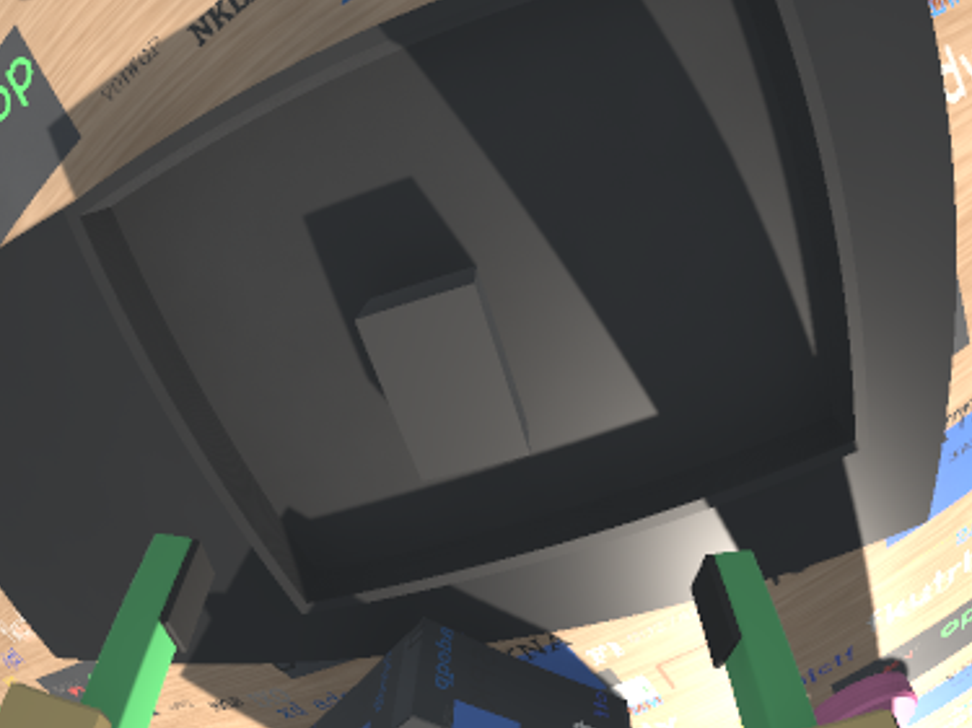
forward distance from the gripper tips along the tool axis to the spot at pixel 34,470 = 10.2 cm
claw tip to the spot at pixel 600,203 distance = 12.2 cm
sensor-to-spot at pixel 107,358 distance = 20.6 cm
side offset from the jaws to the spot at pixel 107,358 = left by 14.7 cm
